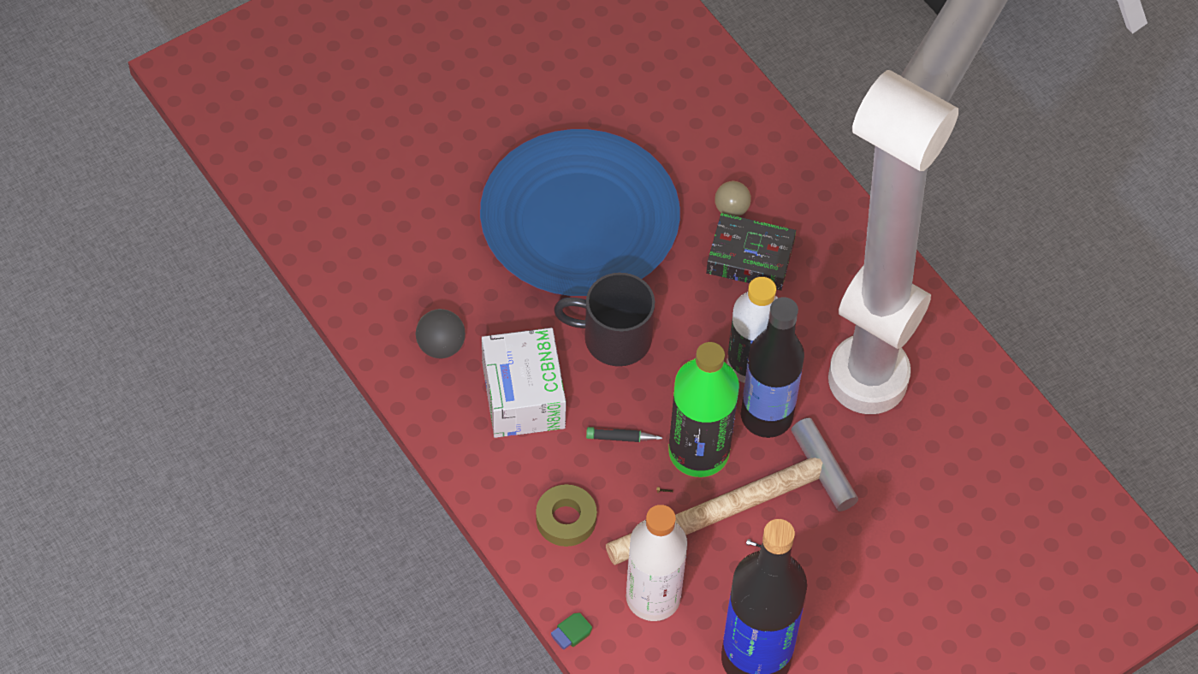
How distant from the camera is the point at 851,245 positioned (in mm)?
3090

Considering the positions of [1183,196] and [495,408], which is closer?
[495,408]

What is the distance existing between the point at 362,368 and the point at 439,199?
0.246 meters

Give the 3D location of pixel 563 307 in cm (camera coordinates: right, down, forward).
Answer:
(-4.0, -3.4, 296.9)

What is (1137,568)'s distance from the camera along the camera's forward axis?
288.2cm

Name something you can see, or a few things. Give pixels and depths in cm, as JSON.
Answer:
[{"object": "box", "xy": [750, 250], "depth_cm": 304.9}]

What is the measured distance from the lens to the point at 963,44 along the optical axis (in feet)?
8.334

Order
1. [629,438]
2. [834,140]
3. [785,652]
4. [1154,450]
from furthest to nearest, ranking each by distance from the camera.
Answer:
[834,140], [1154,450], [629,438], [785,652]

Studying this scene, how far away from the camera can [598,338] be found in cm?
295.9

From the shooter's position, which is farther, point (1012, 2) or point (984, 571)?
point (1012, 2)

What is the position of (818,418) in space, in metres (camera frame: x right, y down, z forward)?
(0.249, 0.093, 2.969)

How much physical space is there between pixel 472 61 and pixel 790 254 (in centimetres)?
47.6

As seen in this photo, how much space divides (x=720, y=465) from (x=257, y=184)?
0.662 metres

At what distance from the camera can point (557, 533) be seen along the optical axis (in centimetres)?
286.6

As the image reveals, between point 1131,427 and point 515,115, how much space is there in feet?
3.587

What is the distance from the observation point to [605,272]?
10.014 feet

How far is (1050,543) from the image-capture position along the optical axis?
2.895m

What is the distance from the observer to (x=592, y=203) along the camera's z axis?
10.192 ft
